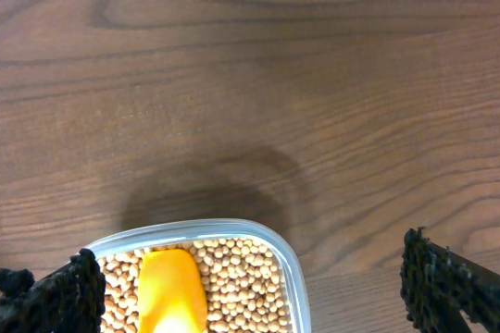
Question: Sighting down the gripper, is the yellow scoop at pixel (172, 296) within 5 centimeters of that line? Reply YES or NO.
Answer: NO

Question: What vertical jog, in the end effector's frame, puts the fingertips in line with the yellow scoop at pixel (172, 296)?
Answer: down: 7.5 centimeters

